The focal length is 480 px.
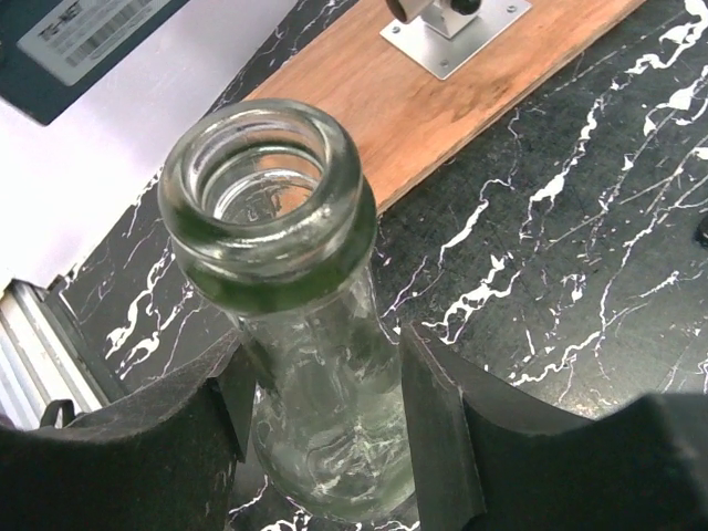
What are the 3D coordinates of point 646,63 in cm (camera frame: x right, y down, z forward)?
(22.3, -15.4, 37.2)

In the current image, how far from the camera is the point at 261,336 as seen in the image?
0.364 feet

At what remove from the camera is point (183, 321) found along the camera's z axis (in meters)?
0.439

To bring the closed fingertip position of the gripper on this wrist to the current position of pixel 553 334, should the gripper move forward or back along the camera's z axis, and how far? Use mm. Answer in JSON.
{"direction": "forward", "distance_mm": 171}

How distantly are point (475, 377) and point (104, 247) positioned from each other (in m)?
0.527

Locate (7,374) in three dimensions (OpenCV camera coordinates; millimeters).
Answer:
(-379, 119, 504)

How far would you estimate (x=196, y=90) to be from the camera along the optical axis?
569 mm

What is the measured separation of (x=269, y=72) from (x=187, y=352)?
321mm

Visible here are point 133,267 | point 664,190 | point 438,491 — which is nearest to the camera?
point 438,491

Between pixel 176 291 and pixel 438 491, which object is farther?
pixel 176 291

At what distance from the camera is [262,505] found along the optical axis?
0.344m

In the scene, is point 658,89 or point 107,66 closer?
point 107,66

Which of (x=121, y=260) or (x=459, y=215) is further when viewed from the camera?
(x=121, y=260)

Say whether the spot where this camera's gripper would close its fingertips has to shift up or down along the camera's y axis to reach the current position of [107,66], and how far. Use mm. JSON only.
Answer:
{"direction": "up", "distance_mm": 87}

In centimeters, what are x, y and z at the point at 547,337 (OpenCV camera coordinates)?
(12.8, 4.8, 32.1)

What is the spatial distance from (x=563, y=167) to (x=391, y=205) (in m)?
0.134

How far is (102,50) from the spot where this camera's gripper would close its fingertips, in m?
0.117

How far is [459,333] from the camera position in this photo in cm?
34.3

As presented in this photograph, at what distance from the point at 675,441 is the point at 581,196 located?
1.156 ft

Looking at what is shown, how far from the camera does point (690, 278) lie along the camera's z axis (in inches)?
11.98

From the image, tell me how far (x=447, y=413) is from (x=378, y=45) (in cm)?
45.3

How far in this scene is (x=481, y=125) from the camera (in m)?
0.395

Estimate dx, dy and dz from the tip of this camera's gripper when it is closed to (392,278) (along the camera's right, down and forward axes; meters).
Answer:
(0.037, -0.010, 0.231)

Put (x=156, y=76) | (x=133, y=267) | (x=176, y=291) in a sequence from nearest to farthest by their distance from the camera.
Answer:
1. (x=176, y=291)
2. (x=133, y=267)
3. (x=156, y=76)

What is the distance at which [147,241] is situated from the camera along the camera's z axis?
0.502m

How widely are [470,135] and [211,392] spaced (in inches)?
13.87

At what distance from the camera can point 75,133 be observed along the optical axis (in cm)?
51.6
